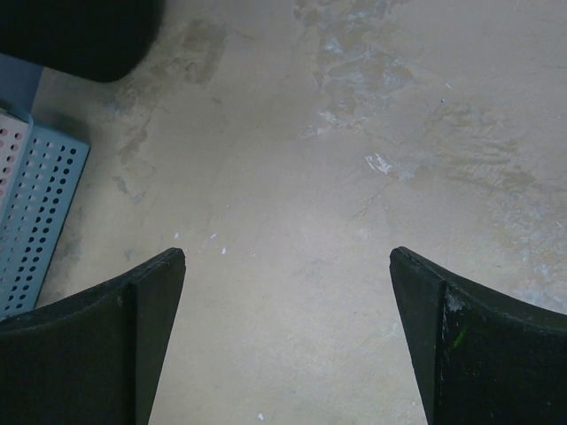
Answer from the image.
- Q: how far are the fingertips from the container seen at (80,35) in centimetres? A rough figure will do.
= 43
